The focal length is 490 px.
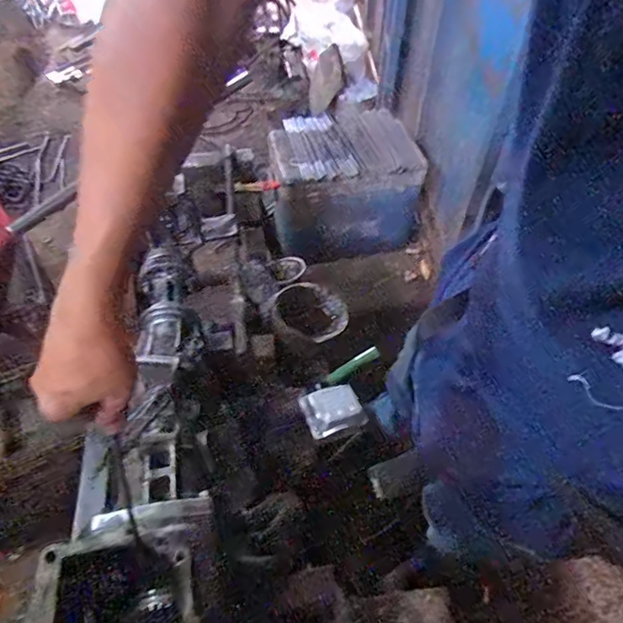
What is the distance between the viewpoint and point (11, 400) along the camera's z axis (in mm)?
1377

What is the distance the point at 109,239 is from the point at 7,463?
4.469 feet

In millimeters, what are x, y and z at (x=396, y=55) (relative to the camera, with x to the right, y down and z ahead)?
(331, -1002, 1907)

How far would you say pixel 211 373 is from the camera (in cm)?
69.2

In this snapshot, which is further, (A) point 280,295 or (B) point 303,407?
(A) point 280,295

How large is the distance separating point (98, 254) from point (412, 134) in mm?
1640

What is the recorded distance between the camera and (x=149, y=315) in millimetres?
688

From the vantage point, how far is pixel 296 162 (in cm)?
158.0

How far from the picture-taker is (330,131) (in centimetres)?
162.4

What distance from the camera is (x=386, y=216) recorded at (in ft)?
5.606

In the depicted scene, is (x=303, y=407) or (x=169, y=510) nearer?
(x=169, y=510)

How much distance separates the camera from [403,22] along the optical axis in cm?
185.0

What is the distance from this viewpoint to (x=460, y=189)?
1.749m

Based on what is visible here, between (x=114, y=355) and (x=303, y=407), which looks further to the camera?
(x=303, y=407)

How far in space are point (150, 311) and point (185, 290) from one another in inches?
3.59

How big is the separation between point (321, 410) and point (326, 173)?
101.3 centimetres

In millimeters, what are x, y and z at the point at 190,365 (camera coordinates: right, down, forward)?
(-156, 70, 630)

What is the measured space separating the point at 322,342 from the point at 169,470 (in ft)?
1.126

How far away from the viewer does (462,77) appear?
1.755m

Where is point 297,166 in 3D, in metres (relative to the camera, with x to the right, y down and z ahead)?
(-0.045, -0.467, 1.569)

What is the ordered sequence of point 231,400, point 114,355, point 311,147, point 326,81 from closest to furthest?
point 114,355, point 231,400, point 311,147, point 326,81

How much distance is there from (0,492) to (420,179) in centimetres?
158.1

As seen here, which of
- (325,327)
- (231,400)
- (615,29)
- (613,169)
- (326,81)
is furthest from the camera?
(326,81)
